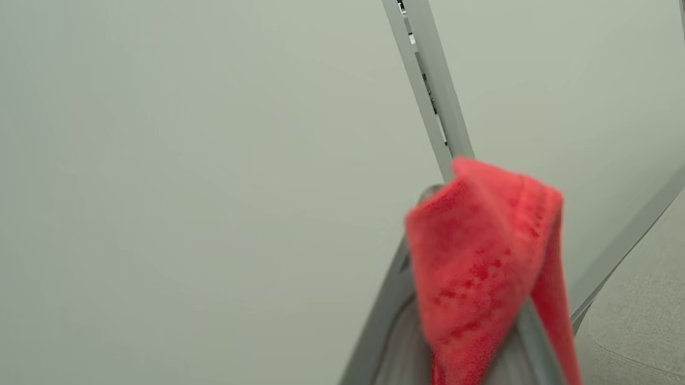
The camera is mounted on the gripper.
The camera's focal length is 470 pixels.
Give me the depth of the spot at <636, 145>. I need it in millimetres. About 1110 mm from the camera.
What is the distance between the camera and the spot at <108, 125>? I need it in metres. Maybe 0.530 m.
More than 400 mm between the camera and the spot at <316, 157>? Yes
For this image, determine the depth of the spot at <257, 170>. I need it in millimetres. Roughly 623 mm.
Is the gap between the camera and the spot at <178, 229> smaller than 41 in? Yes
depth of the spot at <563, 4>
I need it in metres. It's 0.914 m away.
